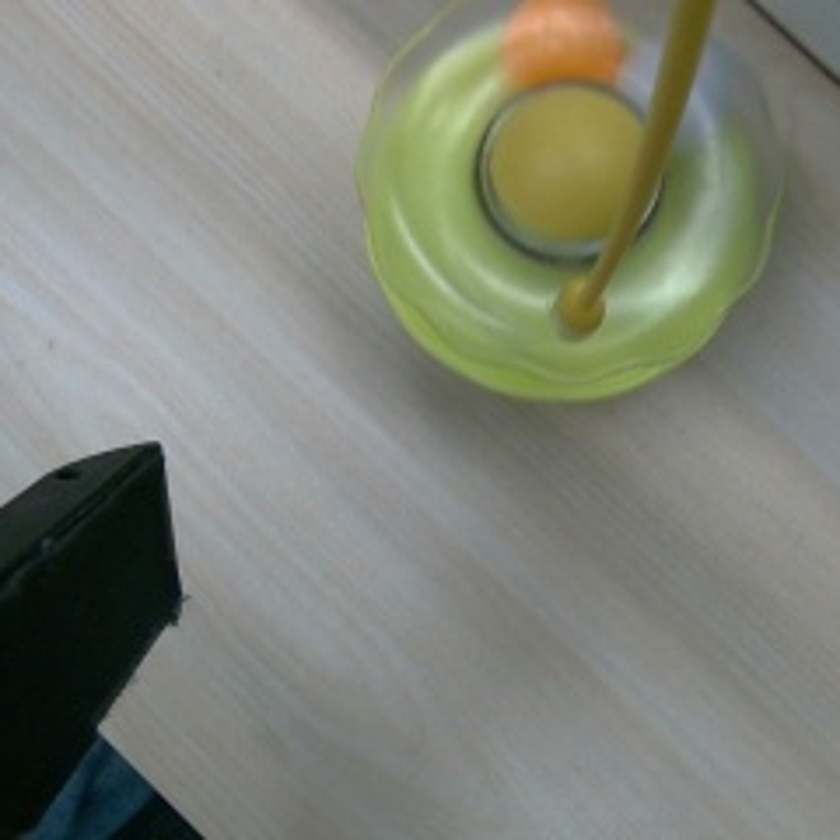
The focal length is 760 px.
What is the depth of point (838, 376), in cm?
20.1
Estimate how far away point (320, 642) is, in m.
0.208
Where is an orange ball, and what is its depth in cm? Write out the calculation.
Pixel: (565, 40)
Endpoints: (505, 45), (624, 45)
Size in pixels = 624 - 505 = 119 px
Physical size ≈ 2.4 cm
Depth = focal length * physical size / size in pixels = 760 * 2.4 / 119 = 15.3 cm
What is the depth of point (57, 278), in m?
0.213
